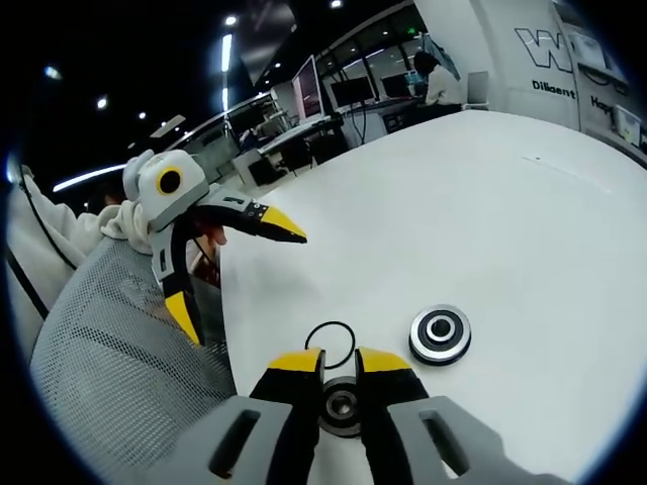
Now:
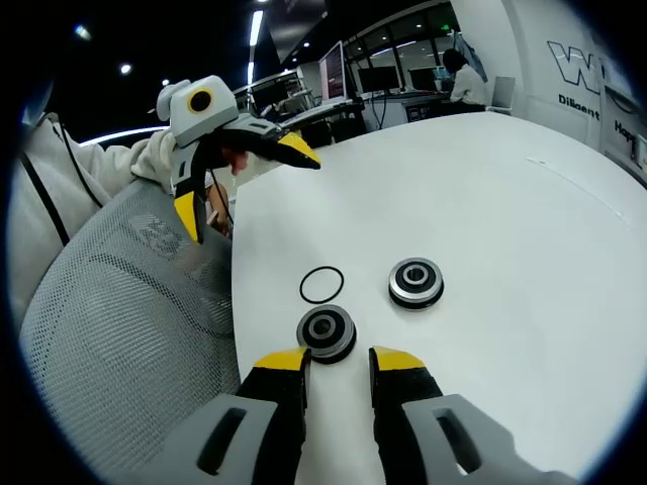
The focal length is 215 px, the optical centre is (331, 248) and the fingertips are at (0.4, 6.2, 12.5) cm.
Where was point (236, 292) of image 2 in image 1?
[230, 340]
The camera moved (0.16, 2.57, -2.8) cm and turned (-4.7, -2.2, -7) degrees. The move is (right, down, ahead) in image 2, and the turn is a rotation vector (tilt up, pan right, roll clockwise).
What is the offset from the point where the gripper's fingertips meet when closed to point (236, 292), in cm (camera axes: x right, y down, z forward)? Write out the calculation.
In image 1: (230, 340)
Lens distortion: too large to triangulate
Depth ~ 22.8 cm
Right of the camera ~ -11.1 cm
Down from the camera ~ 5.1 cm
Offset = (right, down, depth) - fingertips = (-11.1, 5.1, 22.8) - (0.4, 6.2, 12.5) = (-11.5, -1.1, 10.3) cm
Between the fingers? no
